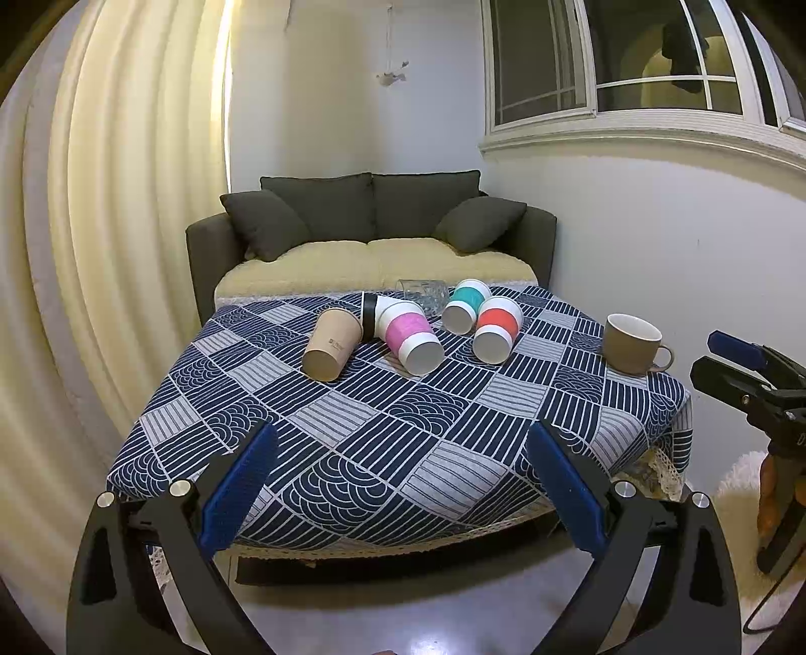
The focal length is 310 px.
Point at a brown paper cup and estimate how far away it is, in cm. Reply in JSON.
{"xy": [332, 344], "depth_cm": 37.3}
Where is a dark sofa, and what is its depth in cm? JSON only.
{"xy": [371, 232], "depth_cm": 140.7}
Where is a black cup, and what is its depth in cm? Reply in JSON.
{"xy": [368, 314], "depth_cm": 44.8}
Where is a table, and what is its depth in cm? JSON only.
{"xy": [352, 444], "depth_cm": 28.7}
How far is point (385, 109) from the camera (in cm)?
128.0
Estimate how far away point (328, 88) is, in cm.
117.3
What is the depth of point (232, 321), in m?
0.550
